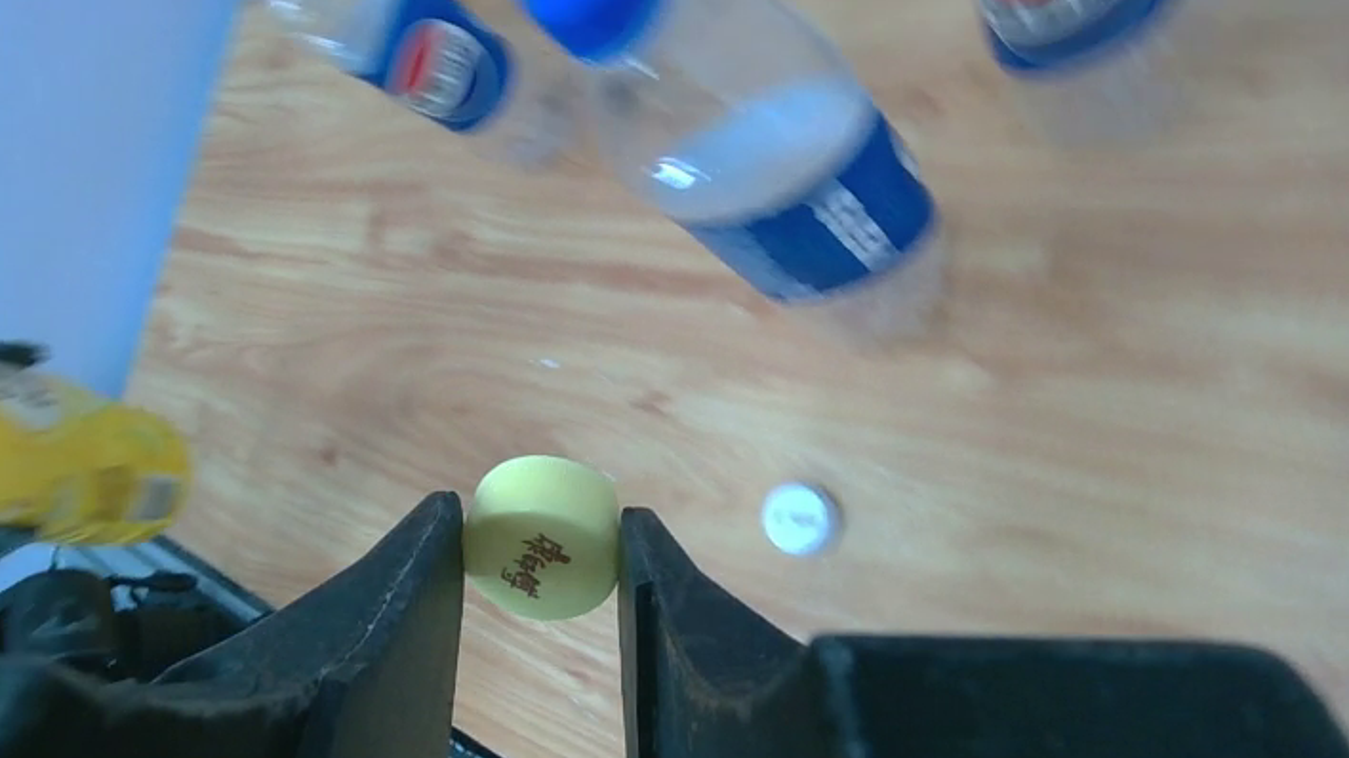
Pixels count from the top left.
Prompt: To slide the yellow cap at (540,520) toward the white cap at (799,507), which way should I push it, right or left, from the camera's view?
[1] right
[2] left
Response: 1

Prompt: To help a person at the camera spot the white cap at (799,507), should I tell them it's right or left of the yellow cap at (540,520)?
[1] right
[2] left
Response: 1

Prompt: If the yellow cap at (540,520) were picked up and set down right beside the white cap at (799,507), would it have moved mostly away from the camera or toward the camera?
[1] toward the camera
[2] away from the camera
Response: 2

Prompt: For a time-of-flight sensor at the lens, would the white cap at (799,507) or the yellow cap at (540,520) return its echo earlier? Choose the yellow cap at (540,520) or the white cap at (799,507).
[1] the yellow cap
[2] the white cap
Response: 1

